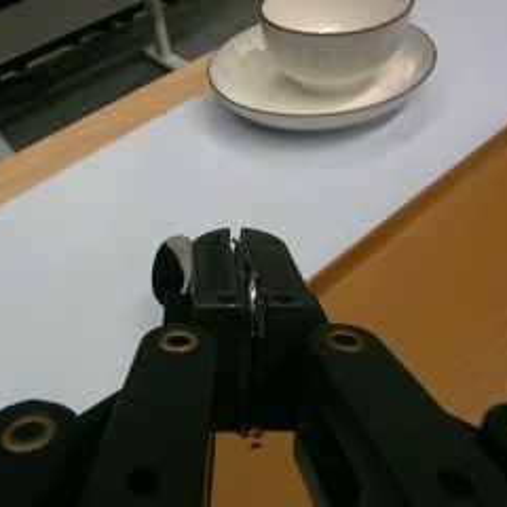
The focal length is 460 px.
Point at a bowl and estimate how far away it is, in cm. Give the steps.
Pixel: (330, 36)
Endpoints: (267, 46), (396, 46)
Apparent size = 396 − 267 = 129 px
Physical size ≈ 9.3 cm
Distance = focal length × physical size ÷ apparent size = 460 × 9.3 ÷ 129 = 33.2 cm
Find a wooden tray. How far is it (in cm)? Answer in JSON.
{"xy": [489, 282], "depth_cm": 24.2}
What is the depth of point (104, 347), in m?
0.26
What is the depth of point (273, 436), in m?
0.21
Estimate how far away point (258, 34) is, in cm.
42.7
